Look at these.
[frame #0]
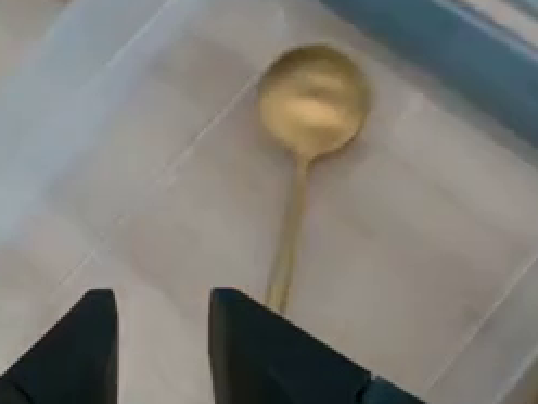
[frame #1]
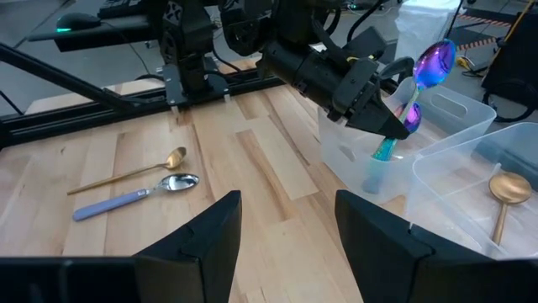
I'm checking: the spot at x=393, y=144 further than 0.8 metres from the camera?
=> No.
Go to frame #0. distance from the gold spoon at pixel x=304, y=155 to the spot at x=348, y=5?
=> Approx. 0.064 metres.
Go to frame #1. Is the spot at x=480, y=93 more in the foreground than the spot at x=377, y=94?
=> No.
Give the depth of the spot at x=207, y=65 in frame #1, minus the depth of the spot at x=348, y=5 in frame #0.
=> 0.347 metres.
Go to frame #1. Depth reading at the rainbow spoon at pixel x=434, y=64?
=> Approx. 0.317 metres.
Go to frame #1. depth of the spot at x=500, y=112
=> Approx. 1.868 metres.
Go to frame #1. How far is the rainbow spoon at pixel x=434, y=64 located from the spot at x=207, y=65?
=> Approx. 0.470 metres.
